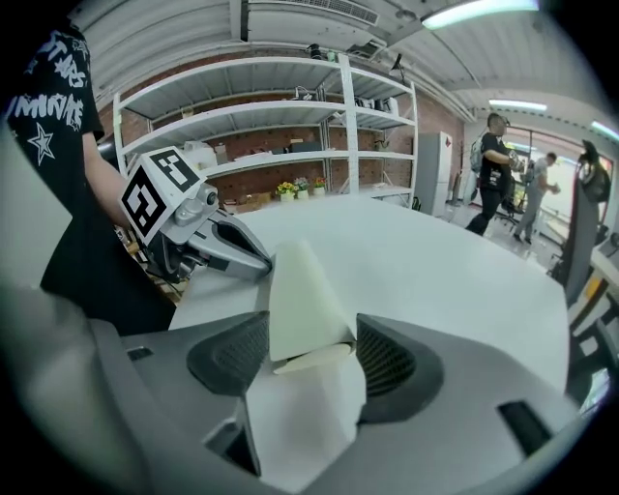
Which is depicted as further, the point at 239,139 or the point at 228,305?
the point at 239,139

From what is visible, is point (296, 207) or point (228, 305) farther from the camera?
point (296, 207)

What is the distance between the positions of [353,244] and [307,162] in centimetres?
174.3

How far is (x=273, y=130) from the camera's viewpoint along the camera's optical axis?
1.409 meters

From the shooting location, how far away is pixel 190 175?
5.26 inches

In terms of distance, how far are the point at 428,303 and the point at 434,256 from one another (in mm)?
112

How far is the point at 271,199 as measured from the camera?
1563mm

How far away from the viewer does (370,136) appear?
1790mm

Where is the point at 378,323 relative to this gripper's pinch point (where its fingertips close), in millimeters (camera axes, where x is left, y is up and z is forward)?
(-48, 5, -29)

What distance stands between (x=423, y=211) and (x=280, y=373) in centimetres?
304.0

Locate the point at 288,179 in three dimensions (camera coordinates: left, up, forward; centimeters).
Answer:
(27.1, 80.0, 171.5)

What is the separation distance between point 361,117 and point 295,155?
3.004 ft

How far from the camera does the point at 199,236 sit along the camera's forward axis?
0.142 m

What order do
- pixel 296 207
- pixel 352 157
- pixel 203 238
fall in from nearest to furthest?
pixel 203 238
pixel 296 207
pixel 352 157

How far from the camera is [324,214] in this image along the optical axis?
45.1 centimetres

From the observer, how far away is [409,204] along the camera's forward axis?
1721 mm

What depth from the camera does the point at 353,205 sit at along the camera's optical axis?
511 millimetres

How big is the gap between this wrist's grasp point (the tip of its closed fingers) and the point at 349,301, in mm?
77

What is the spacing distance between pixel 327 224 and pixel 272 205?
43.27 inches

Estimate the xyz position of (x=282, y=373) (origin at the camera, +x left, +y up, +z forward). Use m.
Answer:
(0.023, -0.108, 0.097)

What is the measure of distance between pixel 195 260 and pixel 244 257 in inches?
2.36

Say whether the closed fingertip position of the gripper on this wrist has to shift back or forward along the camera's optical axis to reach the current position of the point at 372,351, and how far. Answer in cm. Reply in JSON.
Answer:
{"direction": "back", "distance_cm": 3.2}

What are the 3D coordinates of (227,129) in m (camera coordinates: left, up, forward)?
(0.835, 1.159, 1.133)

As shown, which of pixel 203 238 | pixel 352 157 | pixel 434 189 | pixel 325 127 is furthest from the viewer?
pixel 434 189

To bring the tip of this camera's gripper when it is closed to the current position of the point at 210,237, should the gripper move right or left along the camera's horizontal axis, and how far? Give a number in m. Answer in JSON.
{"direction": "left", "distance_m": 0.107}

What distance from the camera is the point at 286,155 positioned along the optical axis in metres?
1.024

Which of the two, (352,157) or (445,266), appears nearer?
(445,266)
